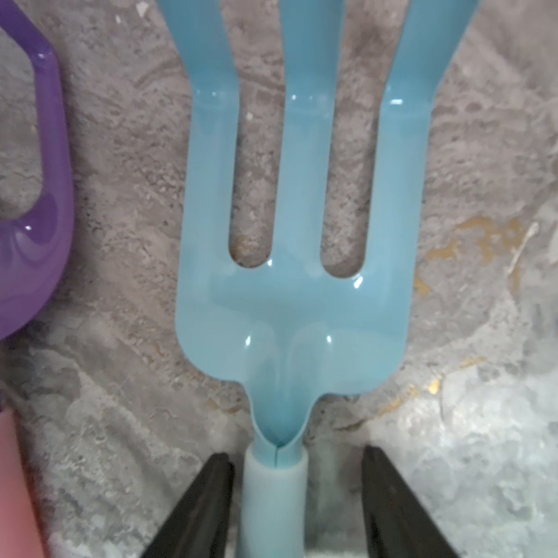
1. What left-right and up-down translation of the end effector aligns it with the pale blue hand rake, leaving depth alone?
left 0.2 centimetres; up 3.9 centimetres
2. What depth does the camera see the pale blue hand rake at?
about 8.6 centimetres
